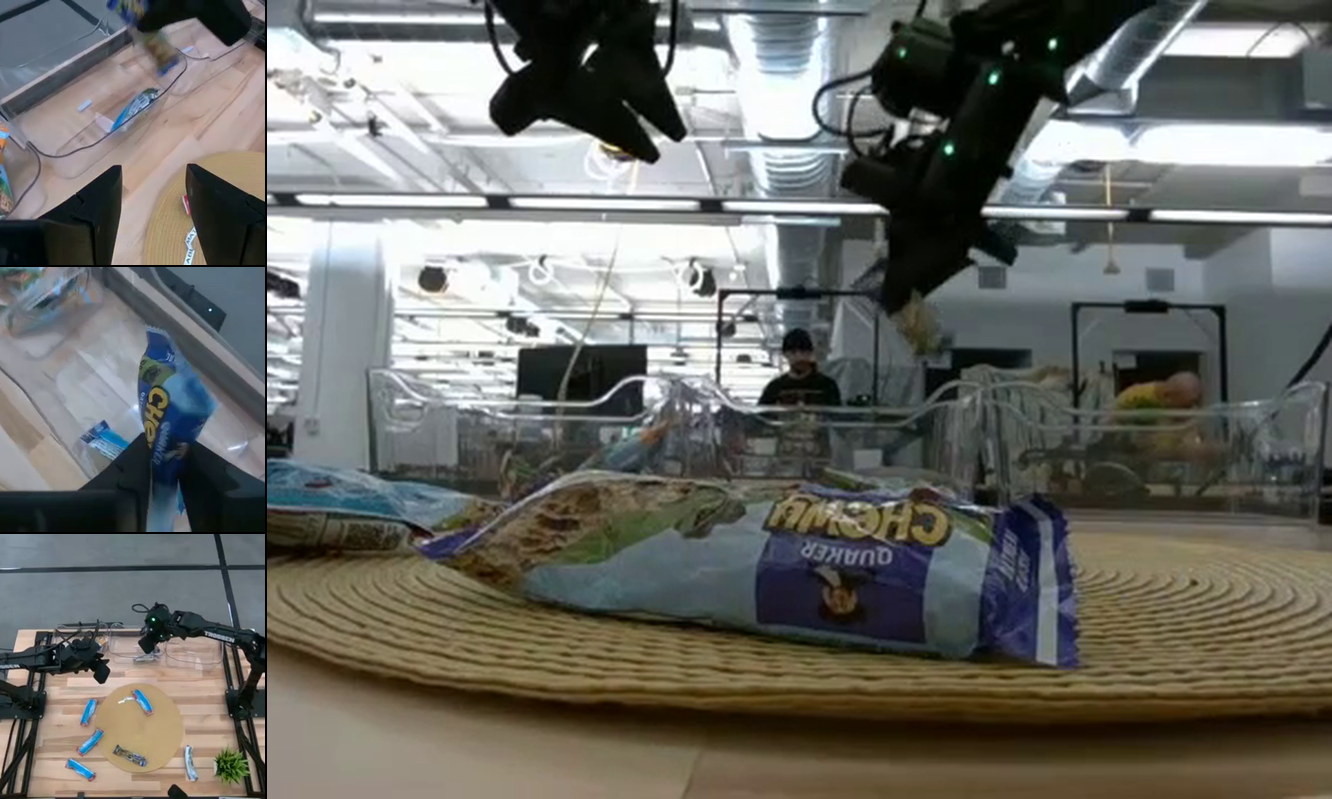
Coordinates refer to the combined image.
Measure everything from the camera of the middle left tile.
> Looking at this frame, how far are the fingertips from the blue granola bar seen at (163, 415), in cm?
3.2 cm
